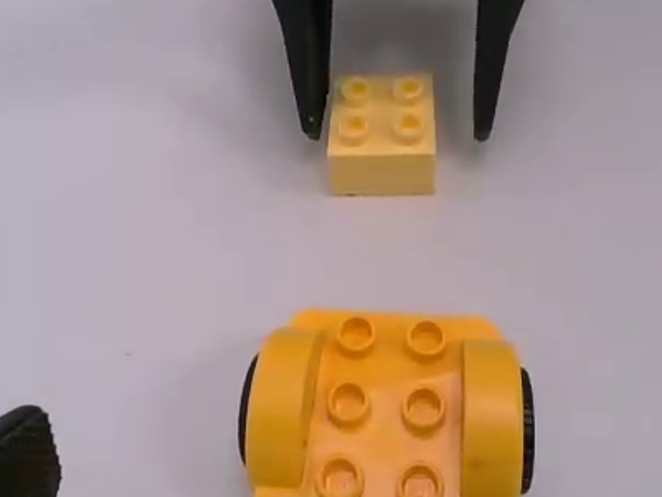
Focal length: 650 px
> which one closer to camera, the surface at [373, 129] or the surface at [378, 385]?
The surface at [378, 385]
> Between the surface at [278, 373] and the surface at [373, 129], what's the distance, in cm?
Around 8.7 cm
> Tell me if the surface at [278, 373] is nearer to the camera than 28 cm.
Yes
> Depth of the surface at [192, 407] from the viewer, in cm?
Around 16.9 cm
